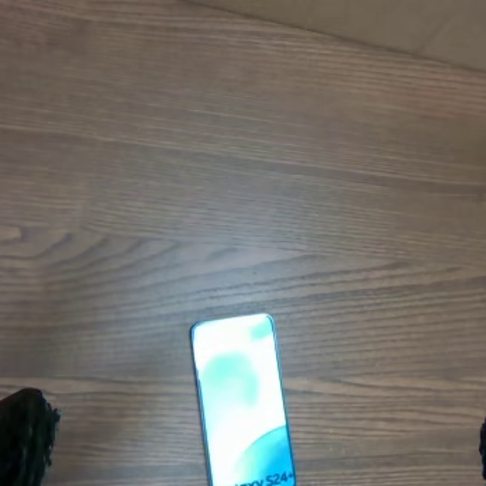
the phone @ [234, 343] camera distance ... 41.3 centimetres.
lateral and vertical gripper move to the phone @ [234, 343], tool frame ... Left by 3.6 centimetres, down by 18.1 centimetres.
